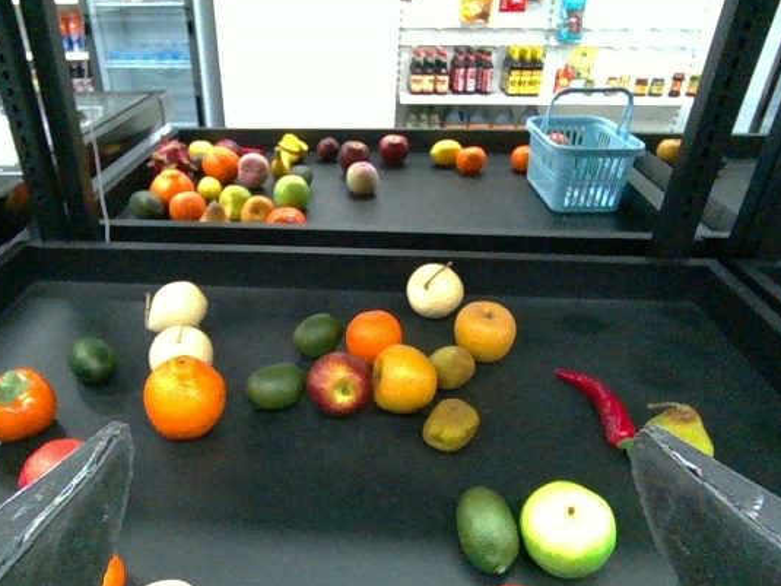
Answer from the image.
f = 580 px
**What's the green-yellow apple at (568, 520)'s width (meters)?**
Probably around 0.081 meters.

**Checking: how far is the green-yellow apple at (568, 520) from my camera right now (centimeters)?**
52.2 centimeters or so.

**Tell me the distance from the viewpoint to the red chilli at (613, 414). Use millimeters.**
Depth: 698 millimeters.

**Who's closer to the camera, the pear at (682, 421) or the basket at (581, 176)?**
The pear, I think.

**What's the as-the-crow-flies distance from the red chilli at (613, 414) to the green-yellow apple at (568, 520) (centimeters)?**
Around 22.7 centimeters.

